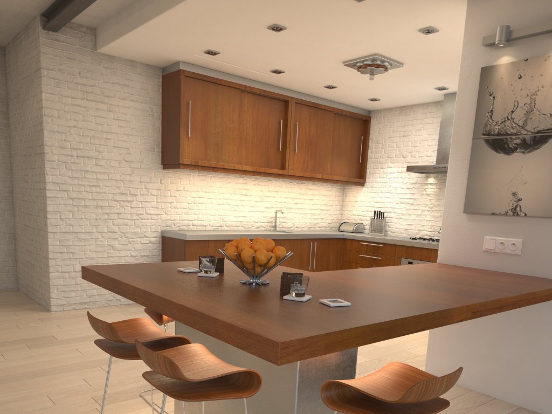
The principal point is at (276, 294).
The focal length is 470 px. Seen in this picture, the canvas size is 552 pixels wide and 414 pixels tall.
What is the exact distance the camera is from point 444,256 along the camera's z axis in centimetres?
364

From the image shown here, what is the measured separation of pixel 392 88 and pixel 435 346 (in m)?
3.72

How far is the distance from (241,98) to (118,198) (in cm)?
197

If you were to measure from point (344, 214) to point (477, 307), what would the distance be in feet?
19.7

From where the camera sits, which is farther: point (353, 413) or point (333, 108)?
point (333, 108)

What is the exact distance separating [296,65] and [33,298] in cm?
413

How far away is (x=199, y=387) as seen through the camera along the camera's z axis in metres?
1.80

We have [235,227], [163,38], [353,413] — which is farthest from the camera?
[235,227]

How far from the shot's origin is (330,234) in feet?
22.9

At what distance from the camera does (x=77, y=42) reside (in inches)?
193

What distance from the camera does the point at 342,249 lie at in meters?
7.24

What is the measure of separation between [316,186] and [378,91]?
1783 millimetres

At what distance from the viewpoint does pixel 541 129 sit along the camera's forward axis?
119 inches

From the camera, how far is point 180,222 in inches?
238

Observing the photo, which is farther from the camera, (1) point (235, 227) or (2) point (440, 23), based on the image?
(1) point (235, 227)

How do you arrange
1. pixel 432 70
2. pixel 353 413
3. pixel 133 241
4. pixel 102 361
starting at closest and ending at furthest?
pixel 353 413 → pixel 102 361 → pixel 432 70 → pixel 133 241

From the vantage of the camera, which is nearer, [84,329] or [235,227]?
[84,329]

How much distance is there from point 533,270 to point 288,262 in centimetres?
376

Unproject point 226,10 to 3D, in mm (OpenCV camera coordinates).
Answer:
(-396, -2283, 3776)

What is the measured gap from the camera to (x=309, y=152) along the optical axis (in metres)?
6.70

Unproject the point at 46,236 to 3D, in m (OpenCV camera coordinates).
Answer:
(-2.48, -0.62, 5.08)

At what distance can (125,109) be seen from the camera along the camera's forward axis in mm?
5345

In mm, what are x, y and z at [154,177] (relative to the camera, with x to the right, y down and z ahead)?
(-1476, -1427, 5708)
